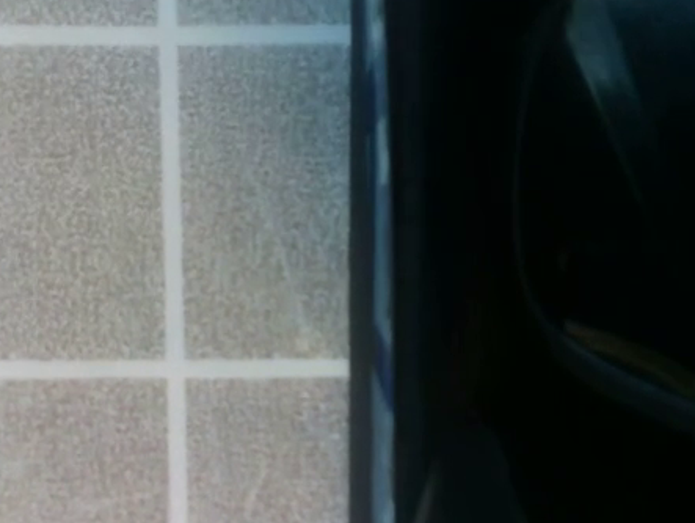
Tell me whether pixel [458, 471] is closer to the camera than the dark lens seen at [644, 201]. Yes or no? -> Yes
